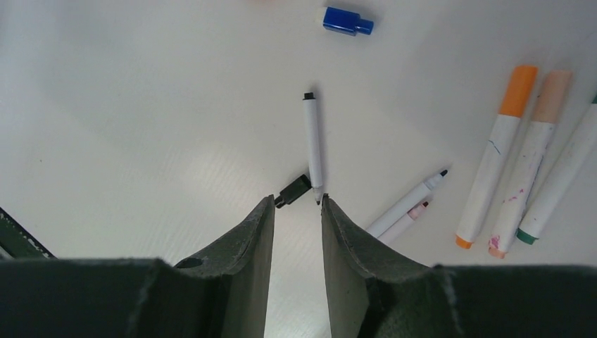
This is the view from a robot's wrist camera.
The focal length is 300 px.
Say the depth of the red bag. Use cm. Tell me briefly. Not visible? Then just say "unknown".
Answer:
unknown
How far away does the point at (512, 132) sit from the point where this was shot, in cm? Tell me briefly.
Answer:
18.7 cm or so.
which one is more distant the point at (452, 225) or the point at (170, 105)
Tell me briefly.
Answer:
the point at (170, 105)
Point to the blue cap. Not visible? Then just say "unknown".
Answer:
(346, 21)
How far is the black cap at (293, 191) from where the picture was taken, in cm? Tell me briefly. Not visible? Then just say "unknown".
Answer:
Looks like 23.8 cm.
